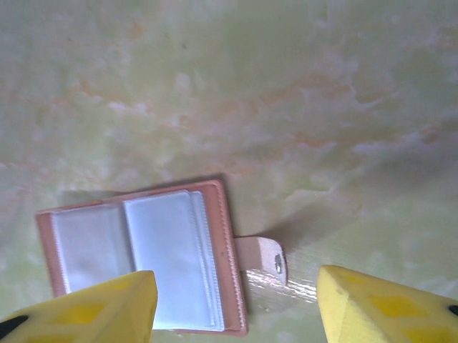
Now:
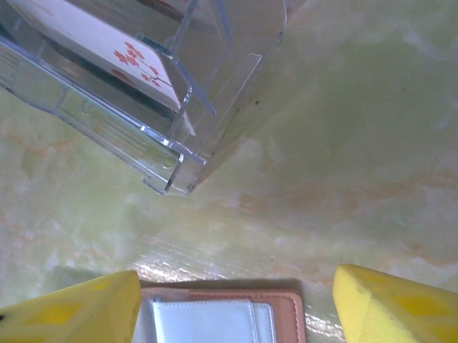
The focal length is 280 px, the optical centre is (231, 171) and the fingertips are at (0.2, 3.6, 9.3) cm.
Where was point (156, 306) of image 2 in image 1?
[127, 205]
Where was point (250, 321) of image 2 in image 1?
[188, 206]
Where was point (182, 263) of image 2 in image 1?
[145, 174]
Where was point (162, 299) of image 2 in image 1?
[131, 199]
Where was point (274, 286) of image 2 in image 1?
[206, 180]
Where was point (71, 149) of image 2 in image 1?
[67, 103]
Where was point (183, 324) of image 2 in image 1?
[145, 215]
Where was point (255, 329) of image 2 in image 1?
[192, 212]
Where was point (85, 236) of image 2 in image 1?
[80, 165]
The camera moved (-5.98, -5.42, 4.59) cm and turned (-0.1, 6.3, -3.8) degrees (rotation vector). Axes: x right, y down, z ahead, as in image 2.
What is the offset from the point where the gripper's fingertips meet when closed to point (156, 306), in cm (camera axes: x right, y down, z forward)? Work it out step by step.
Same point in image 1: (127, 205)
Lens distortion: small
Without the rotation = (127, 205) rotated by (0.1, -6.3, 3.8) degrees = (88, 198)
Disparity in y = 198 - 306 = -108 px
Pixels from centre = 198 - 171 = 27 px
Depth = (focal length * move down - pixels from centre * move ahead) / disparity = (280 * (-5.42) - 27 * 4.59) / (-108) = (-1517.6 - 123.93) / (-108) = -1641.53 / (-108) = 15.2 cm
Right of the camera = (x - centre x) * depth / focal length = (156 - 231) * 15.2 / 280 = -4.1 cm
Down from the camera = (y - centre y) * depth / focal length = (306 - 171) * 15.2 / 280 = 7.3 cm
Offset = (right, down, depth) - fingertips = (-4.1, 7.3, 15.2) - (0.2, 3.6, 9.3) = (-4.3, 3.7, 5.9) cm
Would the fingertips close on that exact spot? no
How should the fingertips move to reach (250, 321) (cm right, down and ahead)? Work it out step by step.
Same point in image 1: (188, 206)
Lens distortion: small
Without the rotation = (188, 206) rotated by (0.1, -6.3, 3.8) degrees = (154, 202)
Disparity in y = 202 - 321 = -119 px
Pixels from centre = 202 - 171 = 31 px
Depth = (focal length * move down - pixels from centre * move ahead) / disparity = (280 * (-5.42) - 31 * 4.59) / (-119) = (-1517.6 - 142.29) / (-119) = -1659.89 / (-119) = 13.9 cm
Right of the camera = (x - centre x) * depth / focal length = (250 - 231) * 13.9 / 280 = 0.9 cm
Down from the camera = (y - centre y) * depth / focal length = (321 - 171) * 13.9 / 280 = 7.4 cm
Offset = (right, down, depth) - fingertips = (0.9, 7.4, 13.9) - (0.2, 3.6, 9.3) = (0.7, 3.8, 4.6) cm
Would the fingertips close on that exact spot? no
